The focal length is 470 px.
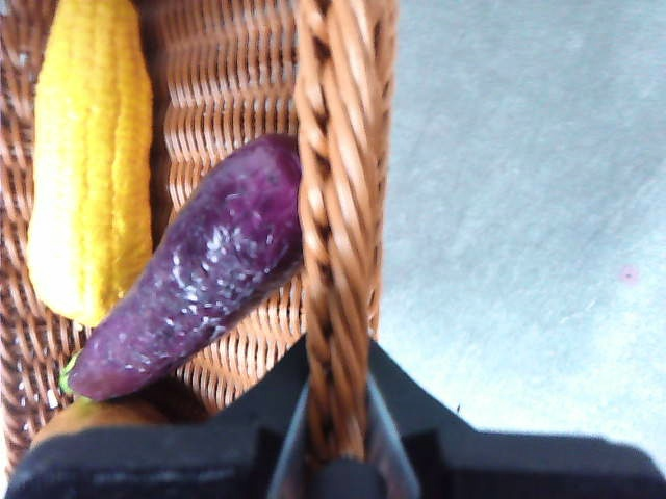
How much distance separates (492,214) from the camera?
0.974 feet

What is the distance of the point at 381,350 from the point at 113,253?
149mm

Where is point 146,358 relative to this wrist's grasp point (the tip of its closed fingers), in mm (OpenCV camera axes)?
(-69, 9, 40)

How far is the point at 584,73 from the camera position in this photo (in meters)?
0.274

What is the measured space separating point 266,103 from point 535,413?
255 millimetres

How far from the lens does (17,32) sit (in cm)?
24.0

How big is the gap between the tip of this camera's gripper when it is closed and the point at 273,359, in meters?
0.077

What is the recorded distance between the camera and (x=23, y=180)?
0.802 ft

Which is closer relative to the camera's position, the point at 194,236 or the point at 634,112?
the point at 194,236

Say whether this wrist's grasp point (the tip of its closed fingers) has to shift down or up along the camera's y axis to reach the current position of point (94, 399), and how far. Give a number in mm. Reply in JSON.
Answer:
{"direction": "down", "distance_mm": 37}

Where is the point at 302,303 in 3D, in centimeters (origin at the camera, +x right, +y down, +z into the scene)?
(-1.5, 2.2, 18.5)

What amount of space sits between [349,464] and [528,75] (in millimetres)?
267

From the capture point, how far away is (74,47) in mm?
199

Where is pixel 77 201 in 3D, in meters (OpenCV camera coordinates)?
(-0.113, -0.020, 0.202)

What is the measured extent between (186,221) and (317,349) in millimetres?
58

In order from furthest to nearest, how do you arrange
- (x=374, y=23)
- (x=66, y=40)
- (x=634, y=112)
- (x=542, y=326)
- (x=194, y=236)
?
(x=542, y=326) > (x=634, y=112) > (x=66, y=40) > (x=194, y=236) > (x=374, y=23)

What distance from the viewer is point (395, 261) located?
1.040 ft

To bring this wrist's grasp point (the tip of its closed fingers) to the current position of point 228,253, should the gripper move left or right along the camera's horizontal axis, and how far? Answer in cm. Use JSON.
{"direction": "left", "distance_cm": 3.1}

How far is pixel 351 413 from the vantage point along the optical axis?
0.332 feet

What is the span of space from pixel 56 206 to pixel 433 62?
0.226 meters

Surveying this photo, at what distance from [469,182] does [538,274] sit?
0.072 m

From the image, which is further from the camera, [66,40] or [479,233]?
[479,233]

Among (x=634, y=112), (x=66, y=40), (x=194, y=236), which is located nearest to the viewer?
(x=194, y=236)

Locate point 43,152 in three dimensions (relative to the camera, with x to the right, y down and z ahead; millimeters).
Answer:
(-127, -41, 202)

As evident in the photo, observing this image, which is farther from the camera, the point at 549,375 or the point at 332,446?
the point at 549,375

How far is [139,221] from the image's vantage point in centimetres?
21.7

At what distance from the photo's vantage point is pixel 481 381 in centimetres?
31.2
